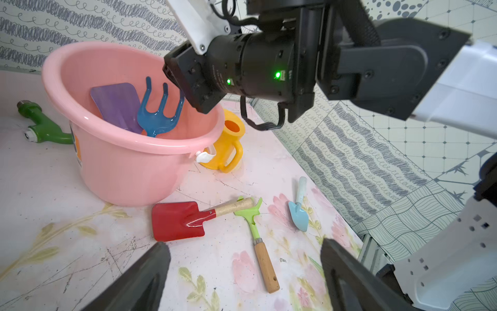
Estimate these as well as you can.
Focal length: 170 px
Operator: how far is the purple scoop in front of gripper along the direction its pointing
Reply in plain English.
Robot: Ignoring sideways offset, the purple scoop is ahead of the fingertips along the tool axis by 23.7 cm.
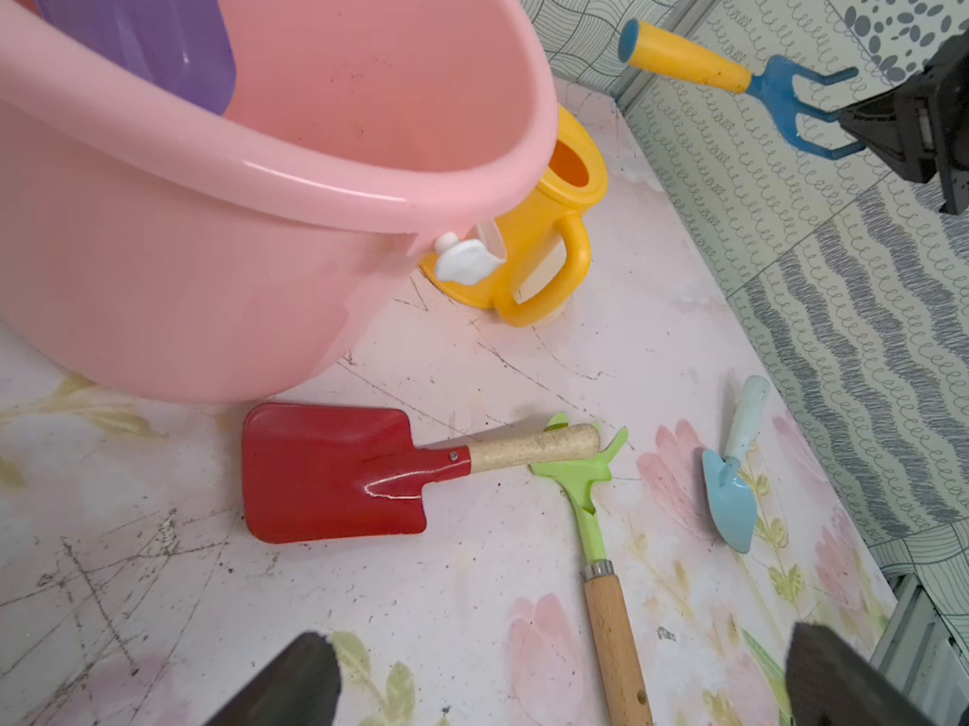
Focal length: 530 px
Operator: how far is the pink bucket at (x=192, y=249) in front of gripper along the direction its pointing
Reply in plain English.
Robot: Ignoring sideways offset, the pink bucket is ahead of the fingertips along the tool axis by 8.3 cm.
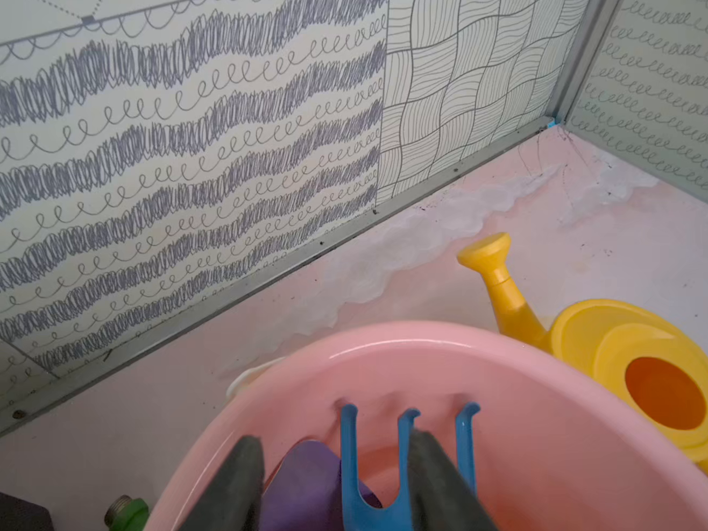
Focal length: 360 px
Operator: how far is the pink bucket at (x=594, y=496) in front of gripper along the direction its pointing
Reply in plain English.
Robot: Ignoring sideways offset, the pink bucket is ahead of the fingertips along the tool axis by 3.4 cm.
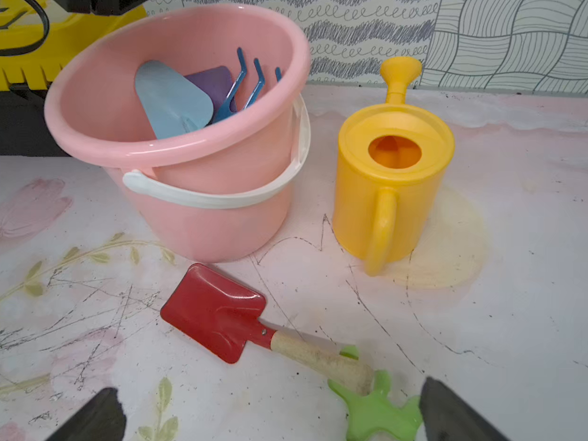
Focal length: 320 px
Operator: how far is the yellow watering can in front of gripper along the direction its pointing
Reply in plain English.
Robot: Ignoring sideways offset, the yellow watering can is ahead of the fingertips along the tool axis by 21.5 cm.
